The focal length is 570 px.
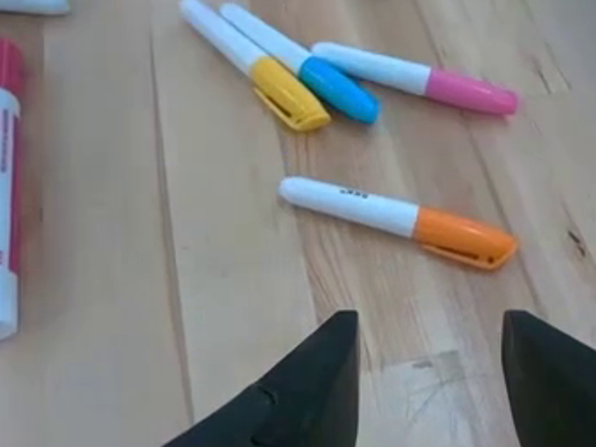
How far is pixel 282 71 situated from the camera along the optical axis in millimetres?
232

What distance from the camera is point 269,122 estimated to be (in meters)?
0.234

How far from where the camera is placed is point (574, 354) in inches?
3.08

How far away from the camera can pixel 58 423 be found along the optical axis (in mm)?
182

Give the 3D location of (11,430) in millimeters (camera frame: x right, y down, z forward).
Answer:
(-85, 62, 182)

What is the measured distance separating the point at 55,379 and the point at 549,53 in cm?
23.6

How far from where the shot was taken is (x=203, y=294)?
0.656ft

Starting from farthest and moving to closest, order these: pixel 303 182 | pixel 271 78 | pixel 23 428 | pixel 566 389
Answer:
pixel 271 78, pixel 303 182, pixel 23 428, pixel 566 389

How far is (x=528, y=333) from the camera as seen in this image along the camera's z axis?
0.288 feet

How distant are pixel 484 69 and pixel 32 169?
0.614ft

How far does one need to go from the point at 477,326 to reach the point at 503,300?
14mm

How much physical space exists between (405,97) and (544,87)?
6.3 centimetres

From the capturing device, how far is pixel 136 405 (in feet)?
0.603

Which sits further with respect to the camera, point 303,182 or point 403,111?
point 403,111

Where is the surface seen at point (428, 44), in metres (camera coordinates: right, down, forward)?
(0.059, -0.080, 0.252)

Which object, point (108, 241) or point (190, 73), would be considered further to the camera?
point (190, 73)

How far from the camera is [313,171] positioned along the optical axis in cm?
22.2

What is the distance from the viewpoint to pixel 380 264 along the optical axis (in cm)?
20.3

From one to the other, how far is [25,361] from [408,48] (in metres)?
0.191

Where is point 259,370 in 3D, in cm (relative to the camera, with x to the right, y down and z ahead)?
(-1.2, 4.7, 18.7)

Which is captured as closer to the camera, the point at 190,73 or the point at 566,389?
the point at 566,389

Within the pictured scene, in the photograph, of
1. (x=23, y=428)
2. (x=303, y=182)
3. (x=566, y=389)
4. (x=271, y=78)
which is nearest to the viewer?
(x=566, y=389)

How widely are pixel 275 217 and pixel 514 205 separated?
0.092 metres
